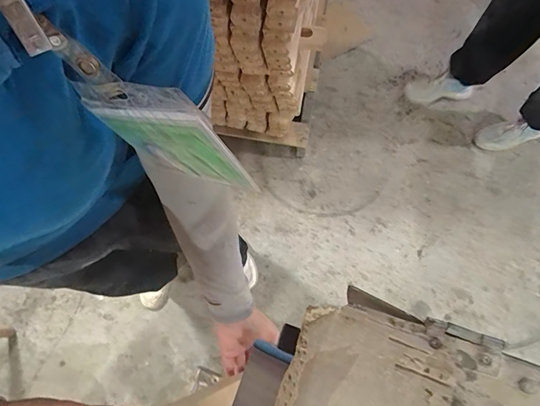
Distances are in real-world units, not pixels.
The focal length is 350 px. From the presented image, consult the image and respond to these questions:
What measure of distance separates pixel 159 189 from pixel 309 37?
32.00 inches

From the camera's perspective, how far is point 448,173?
4.416ft

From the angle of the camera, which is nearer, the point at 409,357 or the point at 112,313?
the point at 409,357

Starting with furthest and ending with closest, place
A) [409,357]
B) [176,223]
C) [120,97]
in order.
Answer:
1. [176,223]
2. [409,357]
3. [120,97]

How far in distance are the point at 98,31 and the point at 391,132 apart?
4.495 ft

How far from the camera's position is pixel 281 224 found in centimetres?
128.9

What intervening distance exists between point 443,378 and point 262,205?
1.120 m

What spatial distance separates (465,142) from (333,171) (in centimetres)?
54.4

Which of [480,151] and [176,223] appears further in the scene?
[480,151]

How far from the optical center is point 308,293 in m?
1.214

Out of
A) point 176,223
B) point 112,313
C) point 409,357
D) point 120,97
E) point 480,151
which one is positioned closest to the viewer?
point 120,97

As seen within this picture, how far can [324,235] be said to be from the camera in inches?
50.48

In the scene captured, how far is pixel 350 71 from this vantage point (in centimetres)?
148.9

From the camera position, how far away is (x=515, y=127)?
4.449 feet

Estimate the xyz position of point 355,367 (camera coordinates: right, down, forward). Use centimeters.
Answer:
(4.9, 9.4, 20.4)

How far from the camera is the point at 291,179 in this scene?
1.343 m

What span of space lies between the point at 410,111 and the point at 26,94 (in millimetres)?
1456

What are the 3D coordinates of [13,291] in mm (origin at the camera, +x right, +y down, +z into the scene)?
(-919, 317, 1272)

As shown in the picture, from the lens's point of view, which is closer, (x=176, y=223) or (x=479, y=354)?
(x=479, y=354)

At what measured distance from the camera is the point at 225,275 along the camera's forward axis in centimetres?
44.0

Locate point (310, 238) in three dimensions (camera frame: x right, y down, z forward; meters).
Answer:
(0.147, 0.129, 1.277)

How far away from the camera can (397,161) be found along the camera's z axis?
1.364 meters

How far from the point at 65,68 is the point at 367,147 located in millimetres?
1324
